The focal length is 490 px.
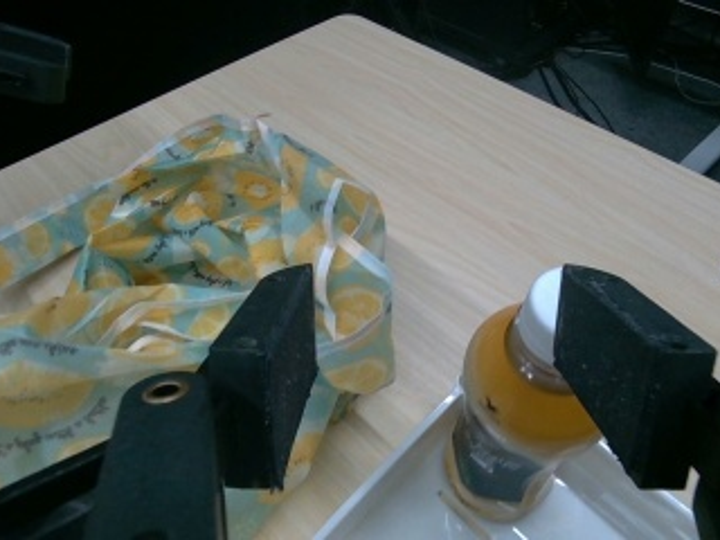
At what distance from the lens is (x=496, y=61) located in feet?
5.263

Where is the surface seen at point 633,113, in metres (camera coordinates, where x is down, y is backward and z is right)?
(-0.493, -1.472, 0.861)

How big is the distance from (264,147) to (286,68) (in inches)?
11.13

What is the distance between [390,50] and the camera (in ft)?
1.889

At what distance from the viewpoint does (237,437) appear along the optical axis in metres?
0.074

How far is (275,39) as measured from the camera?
1473 mm

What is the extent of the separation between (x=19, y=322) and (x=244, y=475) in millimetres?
184

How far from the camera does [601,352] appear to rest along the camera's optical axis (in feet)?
0.271

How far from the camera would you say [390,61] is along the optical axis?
1.835ft

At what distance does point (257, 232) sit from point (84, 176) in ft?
0.824

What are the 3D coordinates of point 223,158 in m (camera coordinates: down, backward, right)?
(-0.078, -0.348, -0.094)

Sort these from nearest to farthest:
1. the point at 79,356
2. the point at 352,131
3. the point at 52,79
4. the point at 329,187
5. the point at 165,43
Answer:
the point at 79,356 < the point at 329,187 < the point at 52,79 < the point at 352,131 < the point at 165,43

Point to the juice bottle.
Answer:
(516, 410)

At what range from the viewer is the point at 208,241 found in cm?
33.9

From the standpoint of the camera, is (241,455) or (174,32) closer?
(241,455)

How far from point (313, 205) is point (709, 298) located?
297 millimetres

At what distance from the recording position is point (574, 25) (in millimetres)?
1663

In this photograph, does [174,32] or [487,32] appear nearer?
[174,32]
